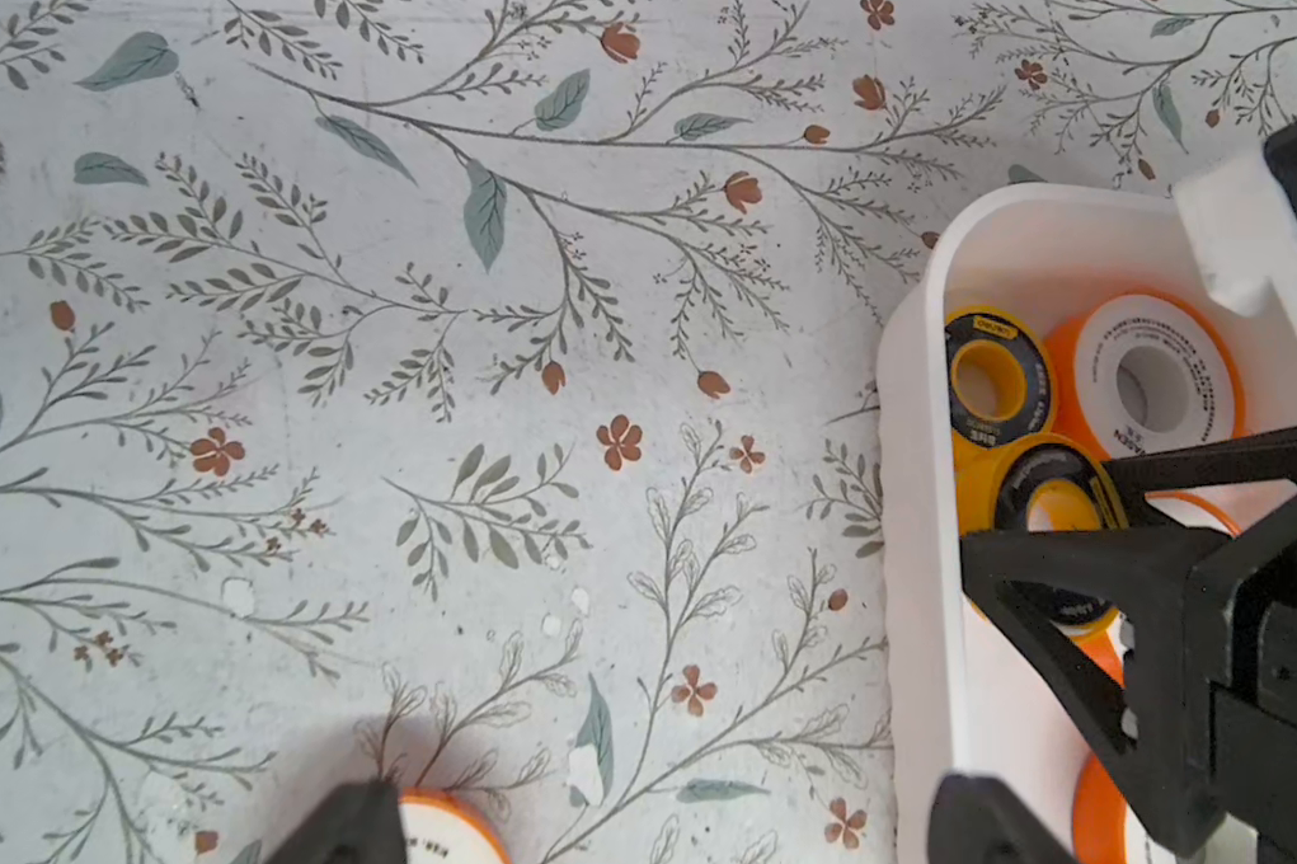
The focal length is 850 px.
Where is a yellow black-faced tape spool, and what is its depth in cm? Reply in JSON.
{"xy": [997, 362], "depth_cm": 31.0}
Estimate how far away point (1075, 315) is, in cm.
33.4
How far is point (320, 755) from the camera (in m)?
0.247
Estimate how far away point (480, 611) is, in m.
0.267
